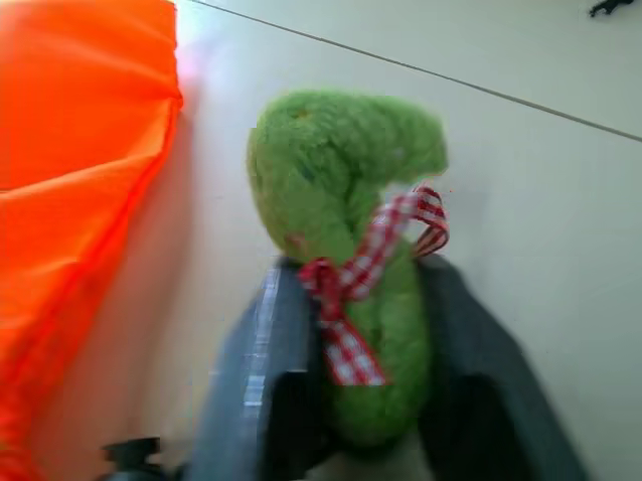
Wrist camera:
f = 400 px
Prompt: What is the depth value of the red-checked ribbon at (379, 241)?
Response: 7.2cm

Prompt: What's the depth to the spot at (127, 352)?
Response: 10.1cm

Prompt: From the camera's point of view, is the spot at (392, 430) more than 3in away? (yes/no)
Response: no

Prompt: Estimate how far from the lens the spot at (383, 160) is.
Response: 8.2cm

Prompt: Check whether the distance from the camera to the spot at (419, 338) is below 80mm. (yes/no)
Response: yes

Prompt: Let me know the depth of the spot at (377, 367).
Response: 6.1cm

